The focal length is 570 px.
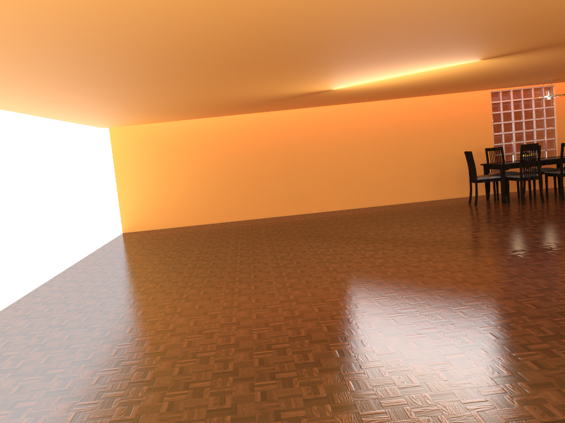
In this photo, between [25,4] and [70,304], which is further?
[70,304]

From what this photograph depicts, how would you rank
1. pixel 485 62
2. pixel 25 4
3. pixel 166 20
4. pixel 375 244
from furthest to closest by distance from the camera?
pixel 375 244
pixel 485 62
pixel 166 20
pixel 25 4

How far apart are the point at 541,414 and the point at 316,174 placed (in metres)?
7.44

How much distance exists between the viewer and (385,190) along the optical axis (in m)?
9.57

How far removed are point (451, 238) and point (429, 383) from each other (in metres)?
3.68

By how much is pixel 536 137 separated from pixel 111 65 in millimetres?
8156

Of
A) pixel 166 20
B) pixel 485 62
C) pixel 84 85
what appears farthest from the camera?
pixel 485 62

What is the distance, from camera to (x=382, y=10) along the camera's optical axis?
2.78 metres

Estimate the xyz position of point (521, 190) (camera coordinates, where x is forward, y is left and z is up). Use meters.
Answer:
(8.04, -3.35, 0.30)

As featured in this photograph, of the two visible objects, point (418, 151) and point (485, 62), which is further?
point (418, 151)

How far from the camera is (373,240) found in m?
6.31

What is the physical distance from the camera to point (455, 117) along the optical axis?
951 cm

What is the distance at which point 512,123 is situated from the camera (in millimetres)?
9601

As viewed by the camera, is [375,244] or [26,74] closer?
[26,74]

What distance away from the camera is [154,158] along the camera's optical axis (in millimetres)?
9264

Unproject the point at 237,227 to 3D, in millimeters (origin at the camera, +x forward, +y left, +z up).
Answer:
(8579, 679, -248)

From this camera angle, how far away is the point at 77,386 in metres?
2.87

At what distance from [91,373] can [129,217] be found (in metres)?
6.52

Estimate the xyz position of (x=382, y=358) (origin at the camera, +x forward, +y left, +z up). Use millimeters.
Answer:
(2872, -503, -740)

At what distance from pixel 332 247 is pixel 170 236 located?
10.2 feet

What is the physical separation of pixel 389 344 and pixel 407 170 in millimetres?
6816

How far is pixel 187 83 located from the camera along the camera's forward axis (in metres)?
4.65

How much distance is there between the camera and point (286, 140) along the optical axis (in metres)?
9.37
